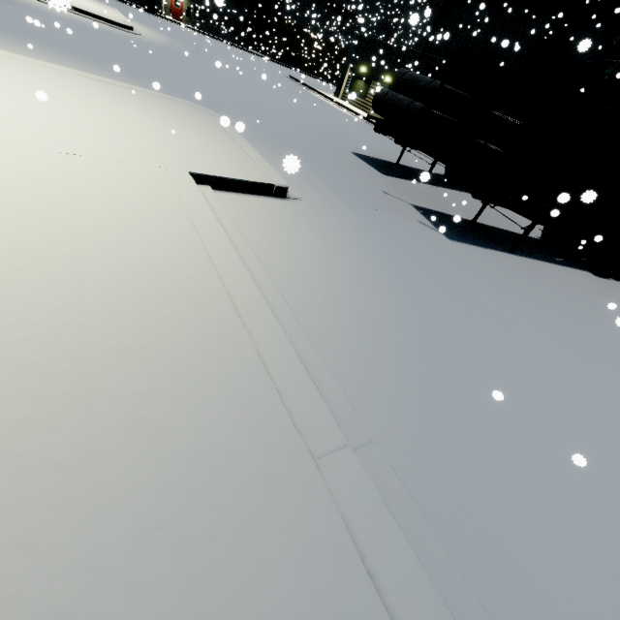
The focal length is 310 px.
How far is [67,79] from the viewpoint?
680 cm

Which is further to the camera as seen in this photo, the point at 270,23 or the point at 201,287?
the point at 270,23

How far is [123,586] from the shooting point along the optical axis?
56.6 inches

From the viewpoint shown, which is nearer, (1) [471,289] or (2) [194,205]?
(2) [194,205]

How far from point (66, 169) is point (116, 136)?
1.80 meters

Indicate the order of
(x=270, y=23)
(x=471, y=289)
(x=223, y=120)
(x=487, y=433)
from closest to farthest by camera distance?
(x=487, y=433) → (x=223, y=120) → (x=471, y=289) → (x=270, y=23)

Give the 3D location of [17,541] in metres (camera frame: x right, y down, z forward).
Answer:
(-1.35, 1.07, 1.44)

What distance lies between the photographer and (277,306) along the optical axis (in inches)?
142

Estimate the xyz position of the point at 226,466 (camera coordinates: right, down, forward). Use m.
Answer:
(-0.53, 0.99, 1.96)

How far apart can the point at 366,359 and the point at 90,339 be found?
2.63 metres

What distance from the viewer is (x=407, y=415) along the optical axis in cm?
313

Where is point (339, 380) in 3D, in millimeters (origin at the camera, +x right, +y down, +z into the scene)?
(304, 723, 3189)

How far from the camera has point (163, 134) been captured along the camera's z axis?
6211 millimetres

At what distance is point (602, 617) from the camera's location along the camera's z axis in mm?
2289

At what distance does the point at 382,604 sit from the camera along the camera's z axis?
5.56 feet

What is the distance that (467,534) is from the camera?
2.42 meters

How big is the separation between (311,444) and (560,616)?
214cm

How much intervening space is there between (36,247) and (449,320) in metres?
5.17

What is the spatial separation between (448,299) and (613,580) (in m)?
3.75

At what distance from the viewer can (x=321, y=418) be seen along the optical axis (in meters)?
2.41

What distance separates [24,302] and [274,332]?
1.95 m

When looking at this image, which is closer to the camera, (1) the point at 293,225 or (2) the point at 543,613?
(2) the point at 543,613

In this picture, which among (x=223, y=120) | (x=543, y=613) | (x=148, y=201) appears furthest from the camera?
(x=223, y=120)
